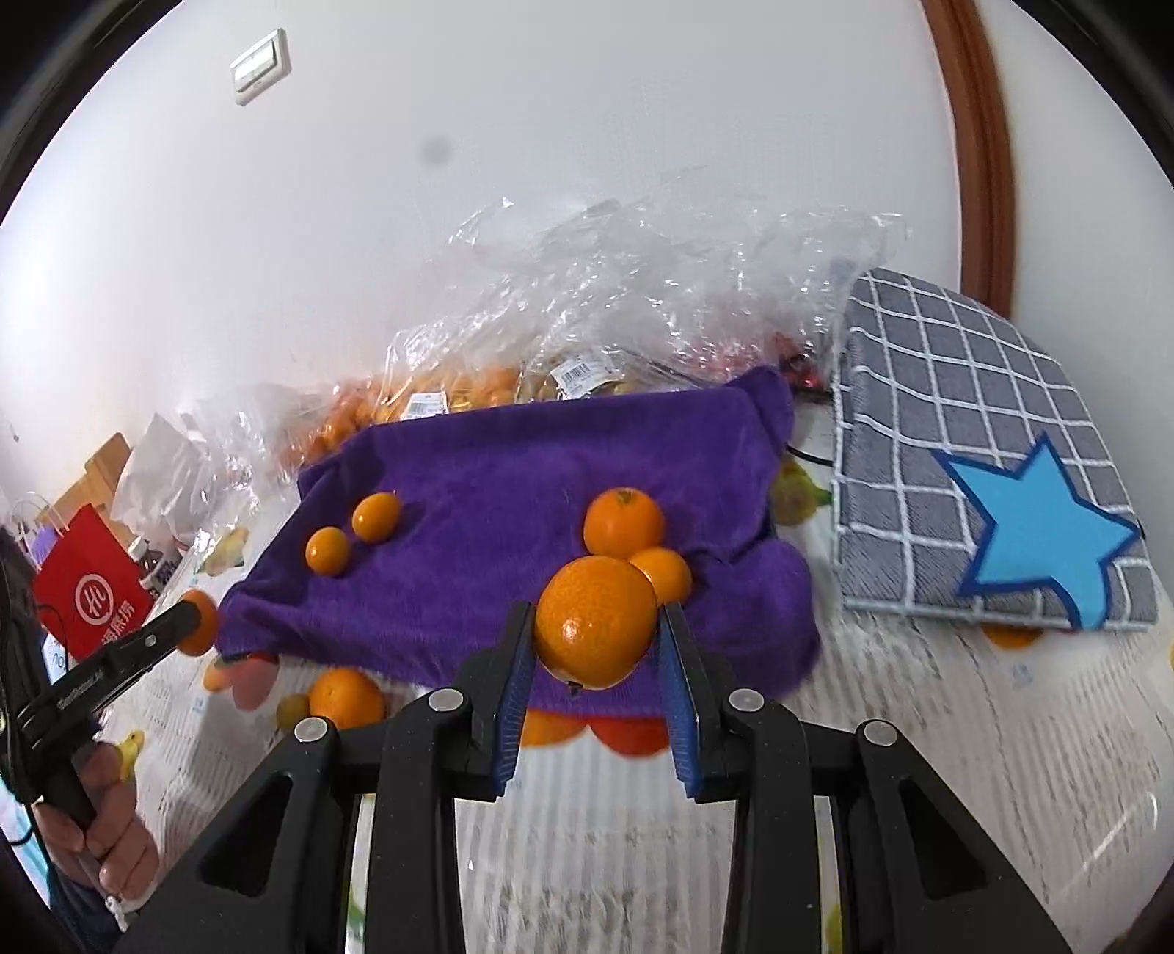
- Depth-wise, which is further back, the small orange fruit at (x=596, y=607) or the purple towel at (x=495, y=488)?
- the purple towel
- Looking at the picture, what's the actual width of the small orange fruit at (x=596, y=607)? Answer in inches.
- ~1.2 inches
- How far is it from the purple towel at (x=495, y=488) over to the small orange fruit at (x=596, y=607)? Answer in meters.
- ~0.226 meters
